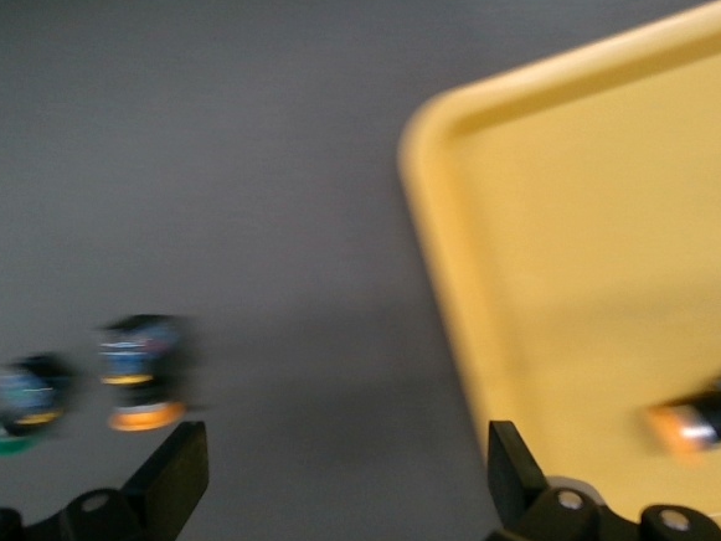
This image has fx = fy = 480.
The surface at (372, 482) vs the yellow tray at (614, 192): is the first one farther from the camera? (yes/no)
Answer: yes
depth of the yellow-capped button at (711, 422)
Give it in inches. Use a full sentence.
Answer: Seen from the camera, the yellow-capped button at (711, 422) lies at a depth of 10.9 in.
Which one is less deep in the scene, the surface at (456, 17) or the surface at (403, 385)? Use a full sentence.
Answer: From the camera's viewpoint, the closer of the surface at (456, 17) and the surface at (403, 385) is the surface at (456, 17).
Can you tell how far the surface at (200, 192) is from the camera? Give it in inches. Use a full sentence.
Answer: In camera coordinates, the surface at (200, 192) has a depth of 13.0 in.
